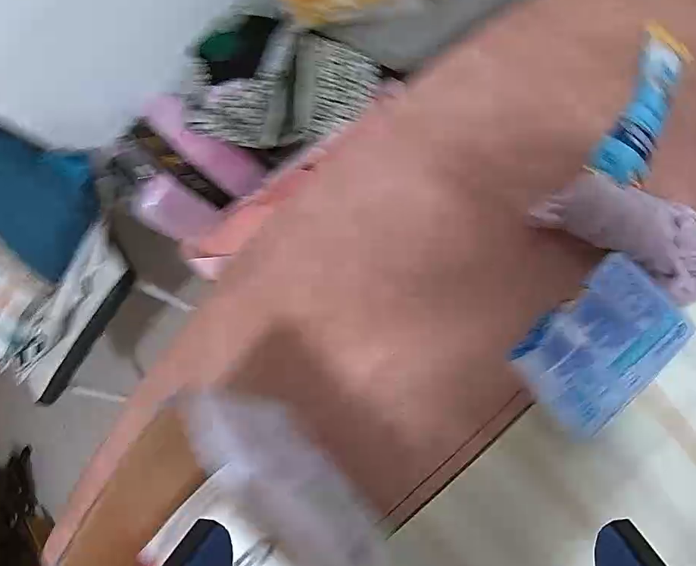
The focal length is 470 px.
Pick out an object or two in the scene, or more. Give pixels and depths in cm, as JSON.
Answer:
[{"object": "blue tissue pack", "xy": [604, 344], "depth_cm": 21.5}, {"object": "pink suitcase", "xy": [188, 170], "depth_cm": 84.4}, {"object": "mauve soft toy", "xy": [657, 230], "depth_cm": 21.6}, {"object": "blue tube-shaped packet", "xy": [642, 117], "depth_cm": 25.8}, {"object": "pink cloth", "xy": [407, 215], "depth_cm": 32.1}]

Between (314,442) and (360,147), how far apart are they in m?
0.223

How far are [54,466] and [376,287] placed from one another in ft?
5.925

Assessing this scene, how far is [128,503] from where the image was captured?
252mm

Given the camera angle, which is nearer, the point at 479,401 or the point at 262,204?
the point at 479,401

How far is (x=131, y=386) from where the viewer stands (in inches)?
54.30

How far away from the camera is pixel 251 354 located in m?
0.339

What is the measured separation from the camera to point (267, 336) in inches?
13.30

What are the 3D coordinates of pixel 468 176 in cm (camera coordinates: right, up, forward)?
(8.1, 7.7, 31.3)

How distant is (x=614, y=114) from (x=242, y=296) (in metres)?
0.311

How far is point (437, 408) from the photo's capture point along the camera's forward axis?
0.273 m

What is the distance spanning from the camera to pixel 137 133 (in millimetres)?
909

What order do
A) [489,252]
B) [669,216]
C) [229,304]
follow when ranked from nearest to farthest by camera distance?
1. [669,216]
2. [489,252]
3. [229,304]

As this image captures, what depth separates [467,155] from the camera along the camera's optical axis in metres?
0.318

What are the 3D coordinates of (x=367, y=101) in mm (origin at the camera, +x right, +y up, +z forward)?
(28, 353, 853)

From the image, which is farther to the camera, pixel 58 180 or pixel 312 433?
pixel 58 180

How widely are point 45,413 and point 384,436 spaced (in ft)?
6.124

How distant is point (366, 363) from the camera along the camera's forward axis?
0.301m
